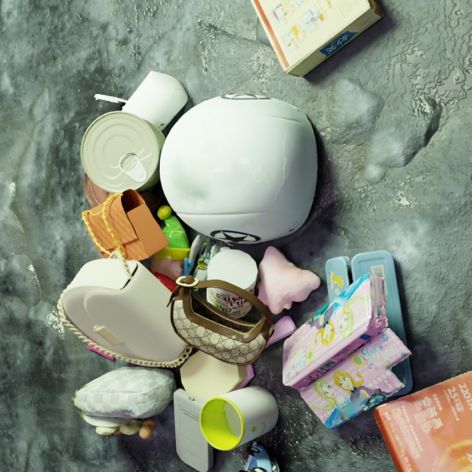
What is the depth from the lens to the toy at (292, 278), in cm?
106.7
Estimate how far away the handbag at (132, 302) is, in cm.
116.1
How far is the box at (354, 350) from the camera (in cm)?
96.5
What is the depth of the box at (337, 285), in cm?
99.6
